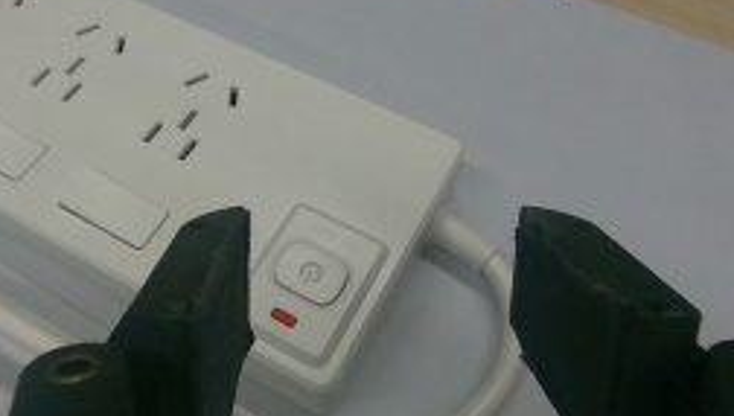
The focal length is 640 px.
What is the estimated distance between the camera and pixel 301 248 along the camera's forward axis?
166 millimetres

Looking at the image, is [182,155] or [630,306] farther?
[182,155]

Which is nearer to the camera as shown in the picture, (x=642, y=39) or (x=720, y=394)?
(x=720, y=394)

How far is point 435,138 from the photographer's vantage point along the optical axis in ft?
0.623

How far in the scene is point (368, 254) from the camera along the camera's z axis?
16.7 centimetres

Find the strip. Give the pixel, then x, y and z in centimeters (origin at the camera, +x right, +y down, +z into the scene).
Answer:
(74,117), at (-8.8, -2.7, 18.6)

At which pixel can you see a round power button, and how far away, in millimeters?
(313, 272), 162 millimeters

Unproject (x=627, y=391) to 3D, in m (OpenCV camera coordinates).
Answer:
(0.030, 0.021, 0.074)

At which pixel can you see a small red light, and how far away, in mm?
(283,315), 156 mm

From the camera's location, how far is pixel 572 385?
0.272 ft

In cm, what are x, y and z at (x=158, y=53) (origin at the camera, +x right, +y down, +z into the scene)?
(-6.7, -5.0, 20.0)

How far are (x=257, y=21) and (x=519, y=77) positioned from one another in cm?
10.2

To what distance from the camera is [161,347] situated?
69 mm

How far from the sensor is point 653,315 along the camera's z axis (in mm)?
72

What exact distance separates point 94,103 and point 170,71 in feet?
0.083

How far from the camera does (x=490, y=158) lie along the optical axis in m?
0.218

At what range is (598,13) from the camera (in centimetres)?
25.8

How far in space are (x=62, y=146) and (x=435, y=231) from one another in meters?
0.112

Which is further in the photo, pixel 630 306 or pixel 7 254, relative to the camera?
pixel 7 254

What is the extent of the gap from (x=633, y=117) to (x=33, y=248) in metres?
0.202
